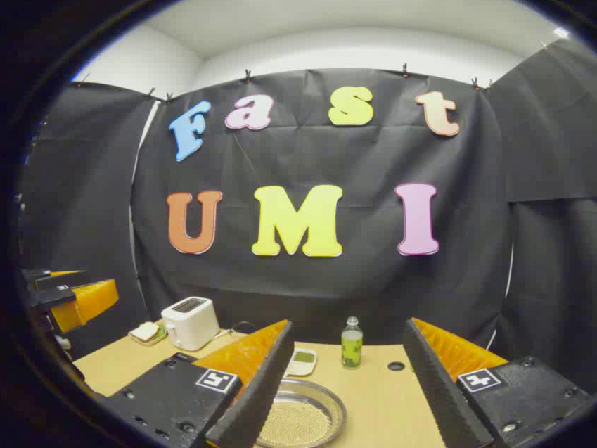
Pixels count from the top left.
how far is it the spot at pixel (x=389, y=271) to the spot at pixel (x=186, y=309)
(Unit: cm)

77.5

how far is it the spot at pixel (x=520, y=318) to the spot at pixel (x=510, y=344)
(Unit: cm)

15.0

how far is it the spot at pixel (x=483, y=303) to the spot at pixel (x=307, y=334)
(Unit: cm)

78.7

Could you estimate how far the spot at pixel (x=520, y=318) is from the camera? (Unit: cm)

49.5

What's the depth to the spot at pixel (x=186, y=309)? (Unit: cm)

67.9

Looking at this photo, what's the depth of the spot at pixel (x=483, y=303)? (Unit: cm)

66.1

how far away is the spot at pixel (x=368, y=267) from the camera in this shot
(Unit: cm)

79.9

